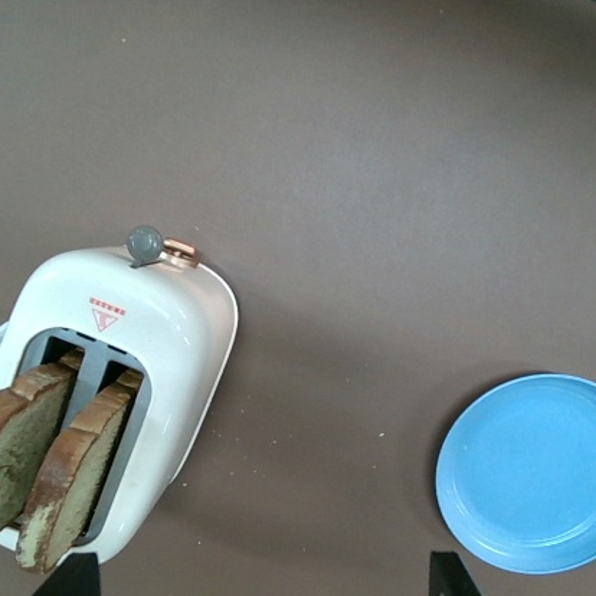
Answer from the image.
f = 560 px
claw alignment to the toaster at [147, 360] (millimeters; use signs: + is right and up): (-91, 39)
